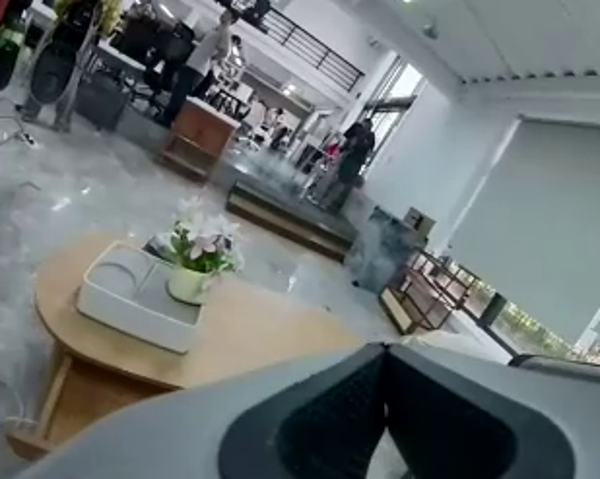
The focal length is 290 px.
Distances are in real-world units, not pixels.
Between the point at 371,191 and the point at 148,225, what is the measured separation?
344.8 cm

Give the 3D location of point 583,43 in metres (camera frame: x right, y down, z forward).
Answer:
(2.138, -1.541, 1.265)

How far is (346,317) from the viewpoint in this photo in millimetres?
2313

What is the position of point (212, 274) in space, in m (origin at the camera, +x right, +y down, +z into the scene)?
(-0.191, 0.077, 0.661)

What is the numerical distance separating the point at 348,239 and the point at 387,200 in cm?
98.4

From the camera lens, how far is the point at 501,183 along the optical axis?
2502 mm

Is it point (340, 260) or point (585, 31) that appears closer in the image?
point (585, 31)

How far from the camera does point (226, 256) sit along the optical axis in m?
0.683

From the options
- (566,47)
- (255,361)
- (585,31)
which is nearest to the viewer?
(255,361)

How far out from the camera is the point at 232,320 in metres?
0.864

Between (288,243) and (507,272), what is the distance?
217.9 cm

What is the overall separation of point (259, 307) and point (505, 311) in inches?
91.65

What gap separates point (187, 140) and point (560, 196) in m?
3.666

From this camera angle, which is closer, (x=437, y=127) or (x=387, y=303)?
(x=387, y=303)

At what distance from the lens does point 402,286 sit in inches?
118.44

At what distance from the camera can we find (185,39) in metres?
3.096

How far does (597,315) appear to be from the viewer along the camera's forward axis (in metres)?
1.348

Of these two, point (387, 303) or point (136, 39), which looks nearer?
point (387, 303)

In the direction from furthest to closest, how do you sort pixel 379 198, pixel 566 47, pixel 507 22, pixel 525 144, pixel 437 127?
pixel 379 198, pixel 437 127, pixel 525 144, pixel 507 22, pixel 566 47

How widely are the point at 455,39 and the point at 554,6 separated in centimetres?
139.0

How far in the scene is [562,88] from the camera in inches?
69.72

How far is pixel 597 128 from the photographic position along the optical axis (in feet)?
5.240

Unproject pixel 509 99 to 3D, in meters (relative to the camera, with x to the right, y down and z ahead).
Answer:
(2.331, -1.599, 2.515)
